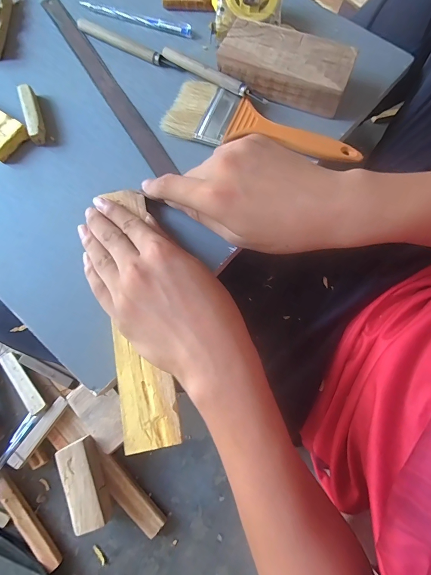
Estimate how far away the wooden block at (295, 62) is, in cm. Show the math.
Edges: (219, 45), (347, 84)
Real span across the view ≈ 13.4 cm
Span in the image = √((347 - 219)² + (84 - 45)²) = 134 px
Focal length ≈ 320 px
Distance from the camera = focal length · real span / span in the image = 320 · 13.4 / 134 = 32.0 cm
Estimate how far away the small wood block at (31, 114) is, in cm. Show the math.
Edges: (24, 84), (40, 145)
Real span across the view ≈ 6.4 cm
Span in the image = √((40 - 24)² + (145 - 84)²) = 63 px
Distance from the camera = focal length · real span / span in the image = 320 · 6.4 / 63 = 32.5 cm
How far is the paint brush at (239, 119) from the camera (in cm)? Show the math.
Edges: (170, 107), (362, 155)
Real span across the view ≈ 19.5 cm
Span in the image = √((362 - 170)² + (155 - 107)²) = 198 px
Distance from the camera = focal length · real span / span in the image = 320 · 19.5 / 198 = 31.5 cm
